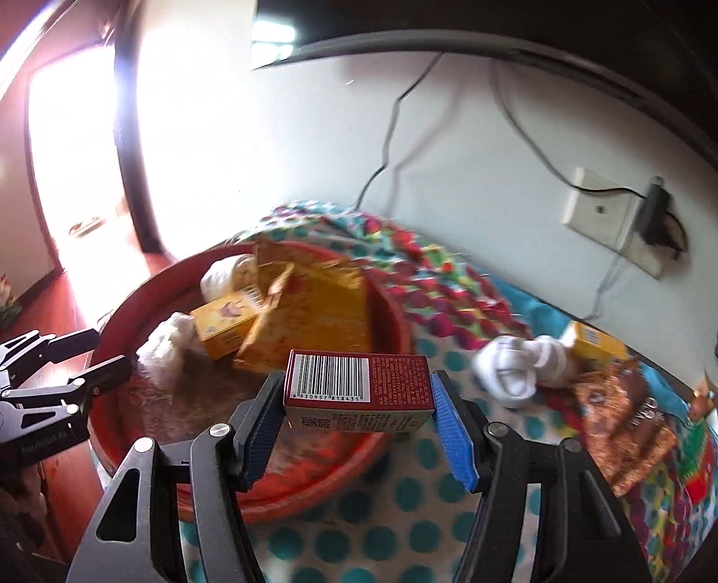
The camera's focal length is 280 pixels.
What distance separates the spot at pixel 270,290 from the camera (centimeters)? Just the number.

23.0

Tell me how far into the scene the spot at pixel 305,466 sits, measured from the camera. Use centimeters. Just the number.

17.2

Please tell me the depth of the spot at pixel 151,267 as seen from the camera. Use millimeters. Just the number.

1506

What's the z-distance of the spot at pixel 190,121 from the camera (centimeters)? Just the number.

66.2

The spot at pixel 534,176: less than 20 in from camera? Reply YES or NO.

YES

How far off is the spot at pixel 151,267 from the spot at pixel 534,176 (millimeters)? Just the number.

2066

